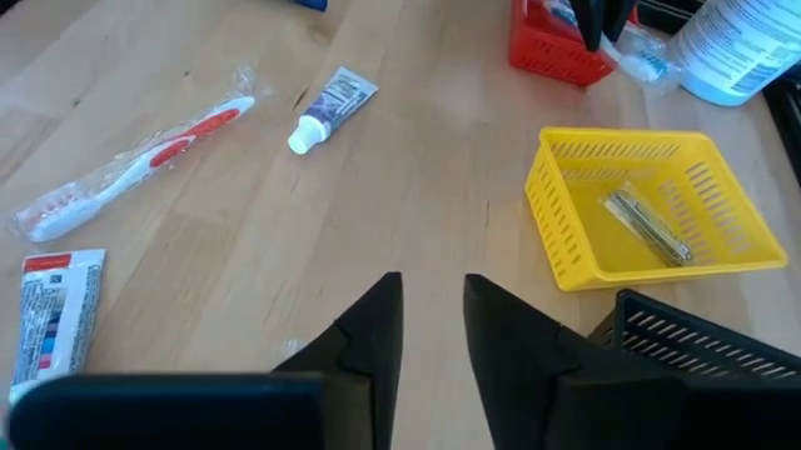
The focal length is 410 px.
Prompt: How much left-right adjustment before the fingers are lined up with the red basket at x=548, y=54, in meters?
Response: 0.129 m right

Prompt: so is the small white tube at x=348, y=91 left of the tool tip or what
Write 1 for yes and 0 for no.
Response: 1

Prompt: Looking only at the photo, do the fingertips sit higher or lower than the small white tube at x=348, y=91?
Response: lower

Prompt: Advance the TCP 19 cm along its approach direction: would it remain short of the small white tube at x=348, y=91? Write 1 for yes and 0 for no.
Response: 1

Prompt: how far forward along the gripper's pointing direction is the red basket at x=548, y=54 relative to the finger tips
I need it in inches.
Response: 12.3 in

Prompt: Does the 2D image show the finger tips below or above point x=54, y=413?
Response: above

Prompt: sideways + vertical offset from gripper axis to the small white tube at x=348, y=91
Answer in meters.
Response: 0.051 m left / 0.041 m up

